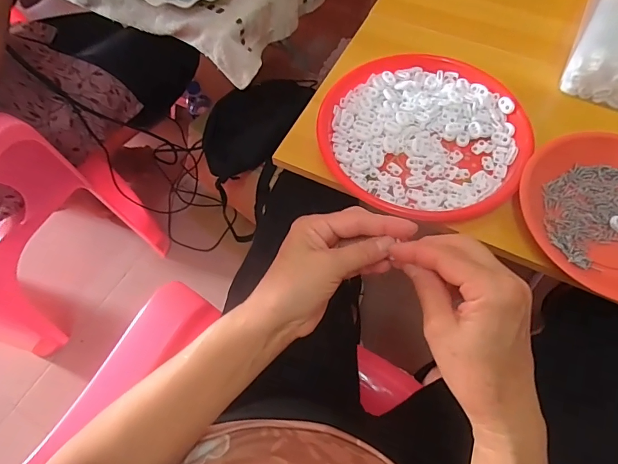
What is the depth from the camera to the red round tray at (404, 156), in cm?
48.8
